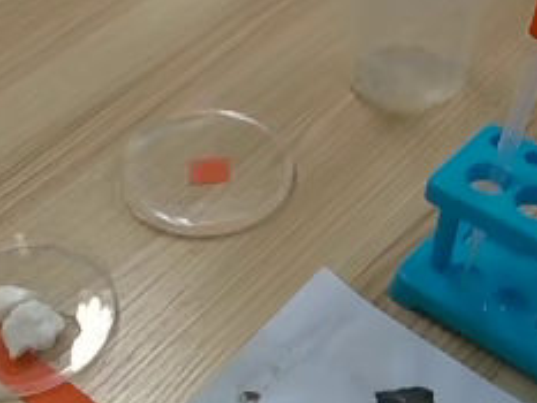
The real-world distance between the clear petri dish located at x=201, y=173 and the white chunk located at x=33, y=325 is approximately 13.0 centimetres.
